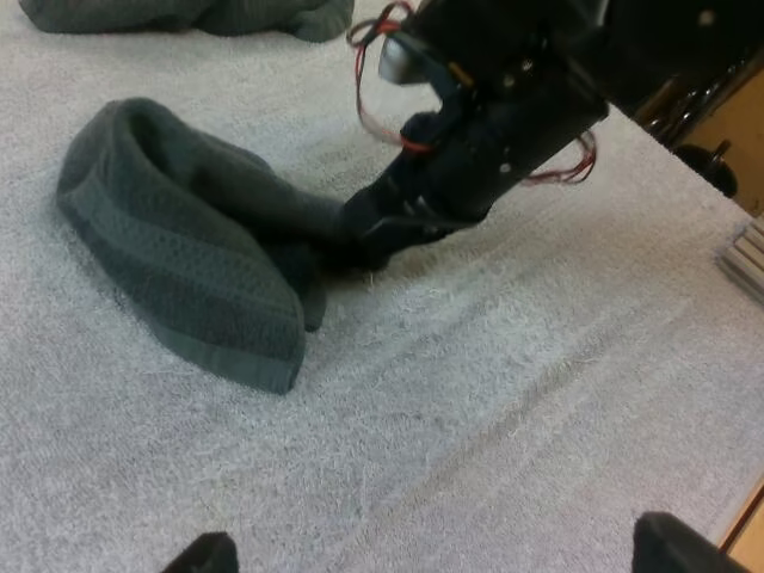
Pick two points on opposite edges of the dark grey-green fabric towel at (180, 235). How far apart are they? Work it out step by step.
Physical size ≈ 14.7 cm
Edges: (62, 173), (322, 311)
Size in pixels = √((322 - 62)² + (311 - 173)²) = 294 px
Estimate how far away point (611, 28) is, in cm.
25.4
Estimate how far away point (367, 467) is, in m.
0.360
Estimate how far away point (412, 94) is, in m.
0.526
